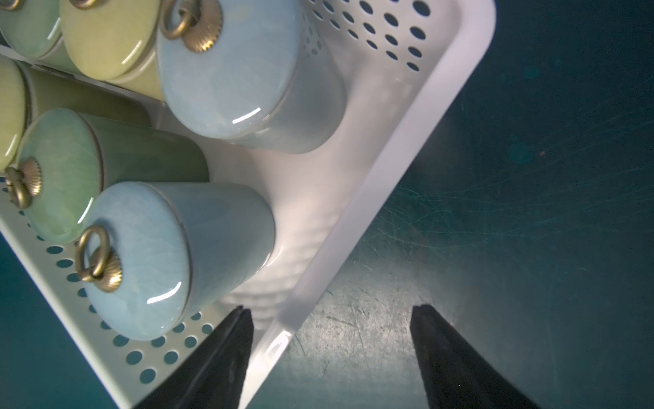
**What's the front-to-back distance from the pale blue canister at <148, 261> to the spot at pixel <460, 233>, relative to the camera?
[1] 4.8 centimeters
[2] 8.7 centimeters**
[1]

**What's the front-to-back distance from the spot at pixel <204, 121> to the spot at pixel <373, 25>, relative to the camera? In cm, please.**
2.6 centimeters

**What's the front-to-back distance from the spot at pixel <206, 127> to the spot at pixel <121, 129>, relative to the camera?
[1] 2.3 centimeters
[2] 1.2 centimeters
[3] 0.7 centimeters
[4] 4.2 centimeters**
[4]

